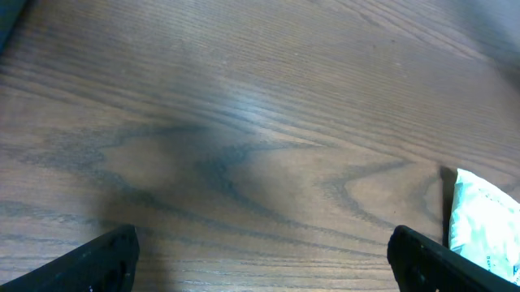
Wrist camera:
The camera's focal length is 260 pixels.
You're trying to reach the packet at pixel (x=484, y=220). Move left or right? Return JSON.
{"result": "right"}
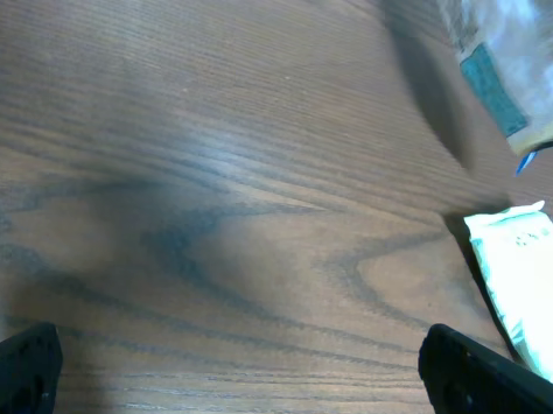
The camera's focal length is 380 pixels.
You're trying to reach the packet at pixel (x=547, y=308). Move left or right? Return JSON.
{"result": "right"}
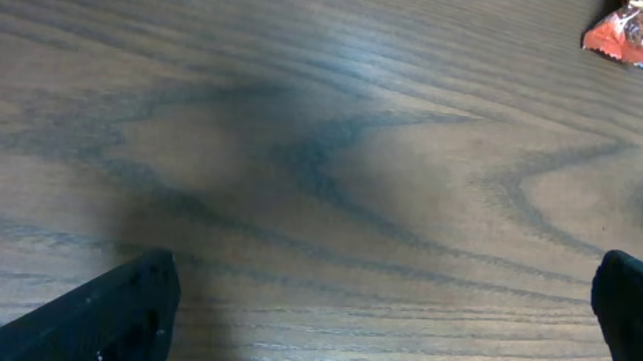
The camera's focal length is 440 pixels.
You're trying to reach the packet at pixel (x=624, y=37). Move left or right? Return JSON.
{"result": "right"}
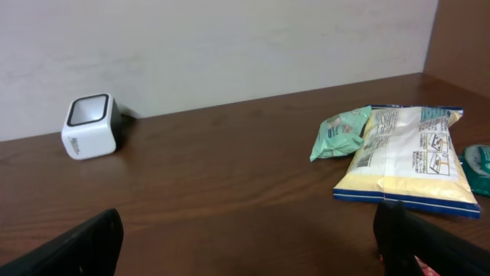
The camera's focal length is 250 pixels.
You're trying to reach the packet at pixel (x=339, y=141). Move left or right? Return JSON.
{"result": "right"}
